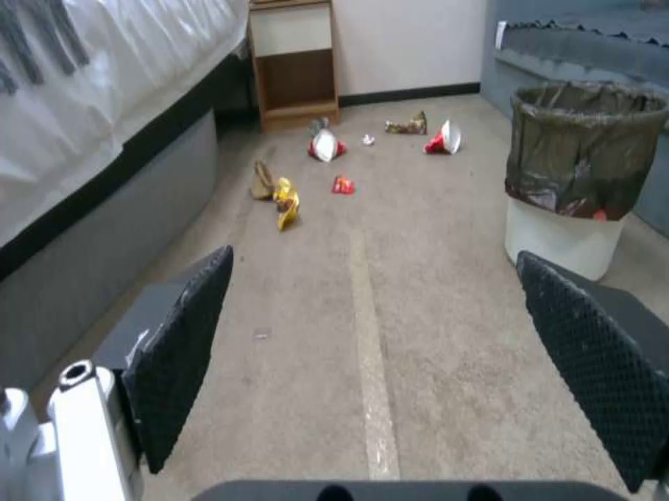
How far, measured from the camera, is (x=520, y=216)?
678 millimetres

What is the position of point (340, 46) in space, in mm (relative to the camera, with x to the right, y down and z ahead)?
(27, -823, 1769)

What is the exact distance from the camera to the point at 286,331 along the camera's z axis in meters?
0.611

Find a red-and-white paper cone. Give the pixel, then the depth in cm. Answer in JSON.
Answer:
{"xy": [325, 145], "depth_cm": 128.0}

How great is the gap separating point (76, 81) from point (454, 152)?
1109 millimetres

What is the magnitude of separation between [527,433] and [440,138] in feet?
3.086

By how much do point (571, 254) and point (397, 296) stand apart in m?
0.319

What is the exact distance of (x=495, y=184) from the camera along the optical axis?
1026 mm

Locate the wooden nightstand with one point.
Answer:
[293,63]

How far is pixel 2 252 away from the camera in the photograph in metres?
0.471

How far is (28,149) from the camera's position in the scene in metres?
0.459

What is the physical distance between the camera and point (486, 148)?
125.1 cm

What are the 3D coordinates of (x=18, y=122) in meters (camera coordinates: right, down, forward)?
(-0.418, -0.133, 0.442)

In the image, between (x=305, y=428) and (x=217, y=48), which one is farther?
(x=217, y=48)

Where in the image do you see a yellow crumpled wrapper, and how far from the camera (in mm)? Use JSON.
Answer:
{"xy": [286, 200], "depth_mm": 975}

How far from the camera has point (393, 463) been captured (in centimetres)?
40.9

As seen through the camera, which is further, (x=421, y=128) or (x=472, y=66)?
(x=472, y=66)

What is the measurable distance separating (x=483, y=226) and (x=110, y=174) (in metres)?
0.853

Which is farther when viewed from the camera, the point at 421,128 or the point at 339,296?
the point at 421,128

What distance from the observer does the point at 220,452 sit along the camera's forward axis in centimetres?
43.4

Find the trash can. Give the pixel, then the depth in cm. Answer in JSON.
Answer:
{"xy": [582, 177], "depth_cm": 54.8}
